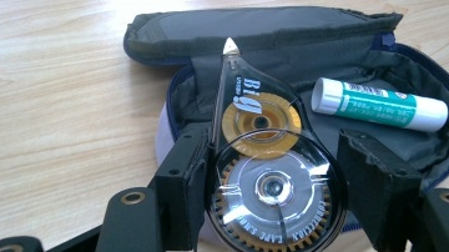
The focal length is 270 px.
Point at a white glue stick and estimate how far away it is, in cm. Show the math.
Pixel: (344, 99)
Opposite edges: (312, 93), (447, 118)
Apparent size = sqrt((447 - 312)^2 + (118 - 93)^2) = 137 px
Real size: about 9.9 cm
Distance from the camera = focal length * real size / apparent size = 270 * 9.9 / 137 = 19.5 cm
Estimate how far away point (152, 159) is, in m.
0.173
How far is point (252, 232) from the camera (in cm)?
8.6
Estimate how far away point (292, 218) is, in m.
0.087
